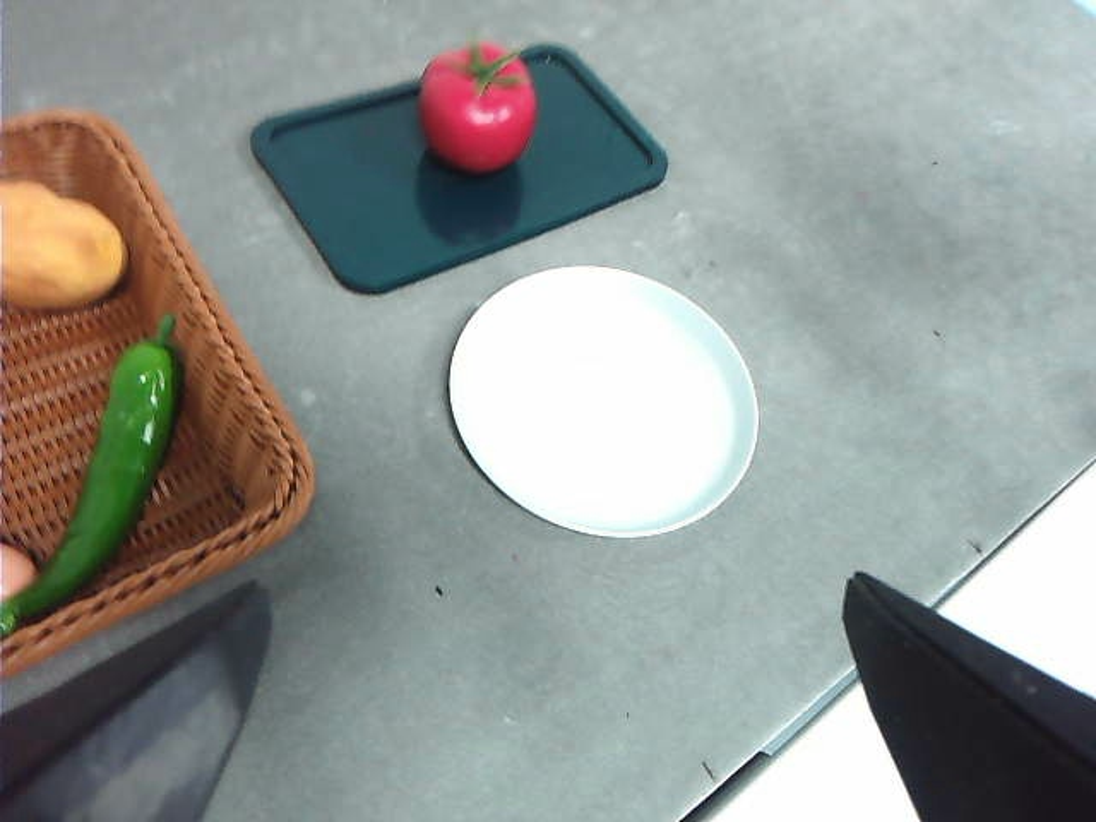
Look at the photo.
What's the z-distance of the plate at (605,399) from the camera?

18.7 in.

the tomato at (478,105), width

3.1 in.

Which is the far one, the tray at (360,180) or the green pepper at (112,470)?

The tray.

